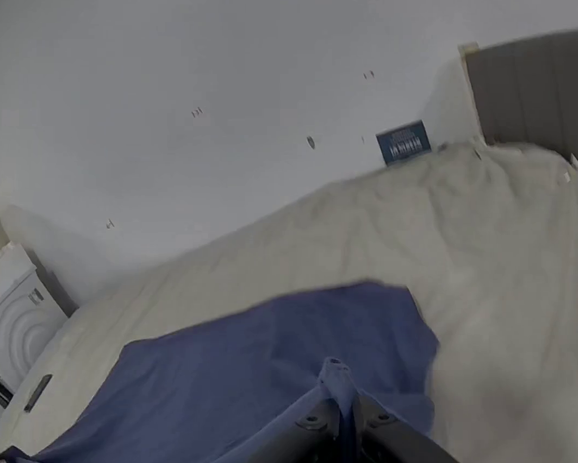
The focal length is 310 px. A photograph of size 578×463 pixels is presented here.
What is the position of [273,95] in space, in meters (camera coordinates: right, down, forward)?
(-0.068, -0.479, 1.041)

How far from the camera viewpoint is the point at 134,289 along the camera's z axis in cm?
113.9

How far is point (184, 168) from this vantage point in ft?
3.880

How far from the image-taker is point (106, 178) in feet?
4.060

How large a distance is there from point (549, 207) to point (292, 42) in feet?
3.085

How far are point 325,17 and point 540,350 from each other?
1106 mm

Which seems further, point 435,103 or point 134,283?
point 134,283

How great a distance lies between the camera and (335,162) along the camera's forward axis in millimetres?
1106

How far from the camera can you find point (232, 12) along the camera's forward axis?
0.932 meters

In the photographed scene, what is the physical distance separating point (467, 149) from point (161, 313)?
975 millimetres

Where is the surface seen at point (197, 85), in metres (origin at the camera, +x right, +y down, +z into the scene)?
(-0.353, -0.534, 1.051)

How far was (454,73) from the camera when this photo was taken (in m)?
0.911

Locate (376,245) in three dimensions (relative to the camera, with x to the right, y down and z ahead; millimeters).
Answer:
(159, 25, 547)

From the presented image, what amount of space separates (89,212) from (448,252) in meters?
1.500

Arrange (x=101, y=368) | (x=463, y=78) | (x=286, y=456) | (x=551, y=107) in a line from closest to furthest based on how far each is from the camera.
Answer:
(x=286, y=456) → (x=551, y=107) → (x=101, y=368) → (x=463, y=78)

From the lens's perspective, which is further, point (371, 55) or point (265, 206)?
point (265, 206)

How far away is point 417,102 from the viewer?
0.976 metres

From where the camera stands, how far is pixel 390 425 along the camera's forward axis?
0.237ft

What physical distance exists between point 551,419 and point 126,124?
4.749 feet

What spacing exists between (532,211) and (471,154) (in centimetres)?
40.5

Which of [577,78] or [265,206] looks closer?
[577,78]

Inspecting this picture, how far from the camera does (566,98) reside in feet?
1.255

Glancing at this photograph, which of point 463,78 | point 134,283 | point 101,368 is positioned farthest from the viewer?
point 134,283
